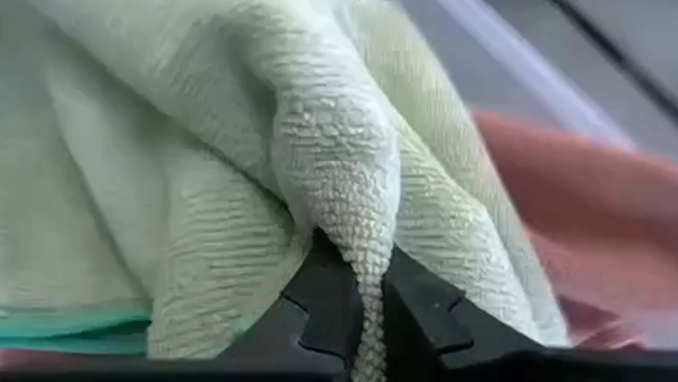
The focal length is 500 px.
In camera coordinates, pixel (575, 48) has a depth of 5.4 feet.
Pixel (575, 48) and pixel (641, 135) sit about 1.2 feet from each other.
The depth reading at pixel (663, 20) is 5.8 feet.
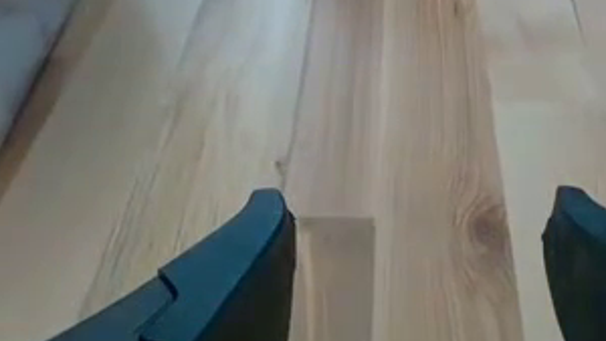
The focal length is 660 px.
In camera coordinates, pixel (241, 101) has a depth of 0.8 feet.
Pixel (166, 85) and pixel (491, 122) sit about 0.4 feet from each other.
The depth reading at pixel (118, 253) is 0.7 feet.
